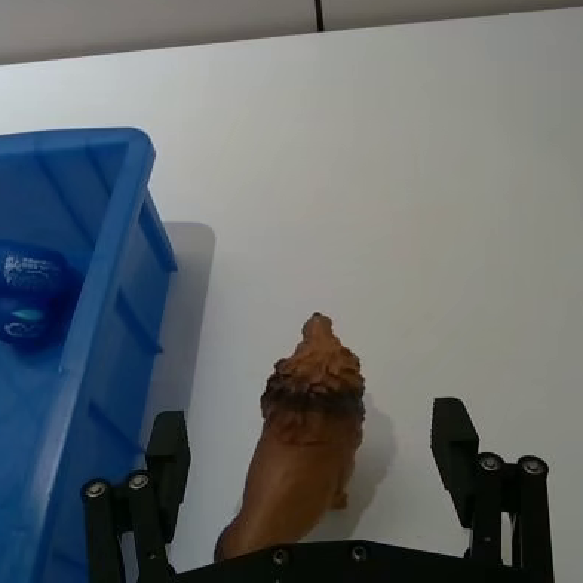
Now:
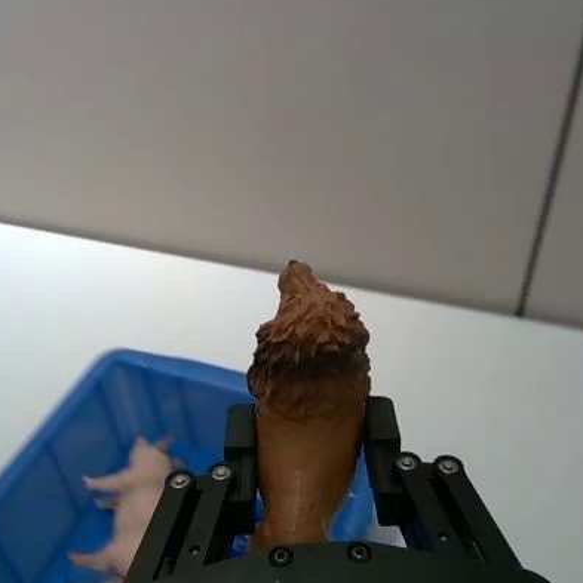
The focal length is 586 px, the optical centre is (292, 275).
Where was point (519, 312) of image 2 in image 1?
[320, 25]
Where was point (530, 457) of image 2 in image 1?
[343, 158]
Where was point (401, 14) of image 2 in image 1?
out of view
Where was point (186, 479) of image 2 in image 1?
on the gripper
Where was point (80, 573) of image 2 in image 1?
out of view
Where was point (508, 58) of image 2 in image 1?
out of view
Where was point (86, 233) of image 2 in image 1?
out of view
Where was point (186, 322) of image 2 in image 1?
out of view
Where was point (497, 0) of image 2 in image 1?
out of view
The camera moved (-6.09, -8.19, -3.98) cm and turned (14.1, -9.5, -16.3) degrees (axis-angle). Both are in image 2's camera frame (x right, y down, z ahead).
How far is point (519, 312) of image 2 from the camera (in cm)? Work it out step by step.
In image 1: (320, 25)
Lens distortion: small
Corrected for the turn = (320, 25) rotated by (-14.1, 9.5, 16.3) degrees = (460, 206)
Parallax in y = 206 - 312 = -106 px
Pixels from centre = 206 - 275 = -69 px
Depth = (focal length * move down - pixels from centre * move ahead) / parallax = (586 * (-8.19) - (-69) * (-3.98)) / (-106) = (-4799.34 - 274.62) / (-106) = -5073.96 / (-106) = 47.9 cm
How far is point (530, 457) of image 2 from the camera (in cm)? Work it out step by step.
In image 1: (343, 158)
Lens distortion: small
Corrected for the turn = (343, 158) rotated by (-14.1, 9.5, 16.3) degrees = (452, 334)
Parallax in y = 334 - 457 = -123 px
Pixels from centre = 334 - 275 = 59 px
Depth = (focal length * move down - pixels from centre * move ahead) / parallax = (586 * (-8.19) - 59 * (-3.98)) / (-123) = (-4799.34 - (-234.82)) / (-123) = -4564.52 / (-123) = 37.1 cm
